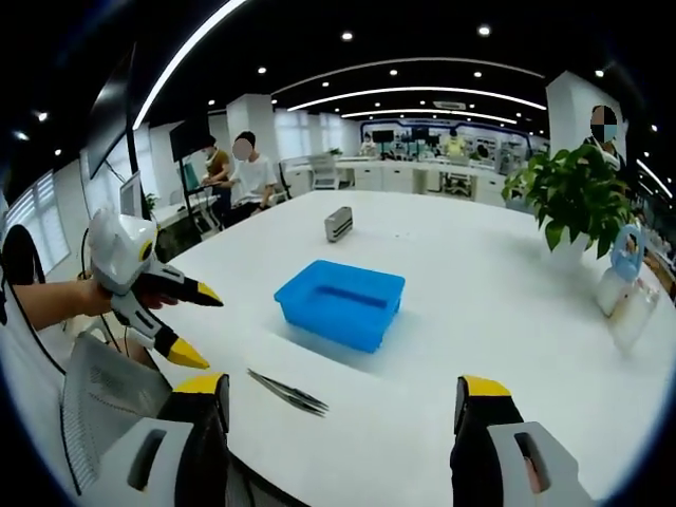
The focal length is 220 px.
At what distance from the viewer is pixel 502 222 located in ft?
2.22

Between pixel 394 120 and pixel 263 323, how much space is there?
6231 mm

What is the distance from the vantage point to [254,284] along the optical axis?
45.9 centimetres

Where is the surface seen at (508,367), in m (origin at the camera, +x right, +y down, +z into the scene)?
(0.232, 0.138, 0.222)

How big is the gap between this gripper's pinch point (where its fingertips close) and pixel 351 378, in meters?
0.15

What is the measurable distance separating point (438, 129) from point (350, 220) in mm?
5651

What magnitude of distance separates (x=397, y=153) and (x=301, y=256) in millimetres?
5022

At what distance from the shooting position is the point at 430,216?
753mm

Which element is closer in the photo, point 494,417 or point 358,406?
point 494,417

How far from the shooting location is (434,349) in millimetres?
278

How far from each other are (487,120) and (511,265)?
5.83 m

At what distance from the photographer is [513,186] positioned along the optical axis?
447 mm

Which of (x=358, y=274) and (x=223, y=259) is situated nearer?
(x=358, y=274)

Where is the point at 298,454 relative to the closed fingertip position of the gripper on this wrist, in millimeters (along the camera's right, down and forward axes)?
(-48, 133, 43)

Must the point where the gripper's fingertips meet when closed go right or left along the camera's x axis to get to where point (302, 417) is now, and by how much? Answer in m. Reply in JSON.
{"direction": "left", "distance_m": 0.048}

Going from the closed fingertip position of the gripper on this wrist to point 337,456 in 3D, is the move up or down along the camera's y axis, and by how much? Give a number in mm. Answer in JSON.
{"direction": "down", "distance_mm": 130}

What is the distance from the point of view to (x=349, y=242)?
60.2 cm

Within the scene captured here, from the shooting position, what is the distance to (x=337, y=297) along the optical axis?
39.6cm

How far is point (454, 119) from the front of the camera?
13.637 feet

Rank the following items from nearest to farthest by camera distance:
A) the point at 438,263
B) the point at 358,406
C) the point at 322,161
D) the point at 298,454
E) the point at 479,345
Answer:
the point at 298,454 → the point at 358,406 → the point at 479,345 → the point at 438,263 → the point at 322,161

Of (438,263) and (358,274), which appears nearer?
(358,274)

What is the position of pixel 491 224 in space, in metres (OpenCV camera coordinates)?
(0.545, -0.156, 0.664)

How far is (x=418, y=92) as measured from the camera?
3571 mm

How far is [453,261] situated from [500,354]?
0.889 feet

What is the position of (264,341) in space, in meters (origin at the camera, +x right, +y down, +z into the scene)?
(-0.118, 0.115, 0.318)

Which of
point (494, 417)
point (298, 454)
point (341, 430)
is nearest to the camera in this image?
point (494, 417)

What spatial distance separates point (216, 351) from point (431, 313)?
0.36 meters
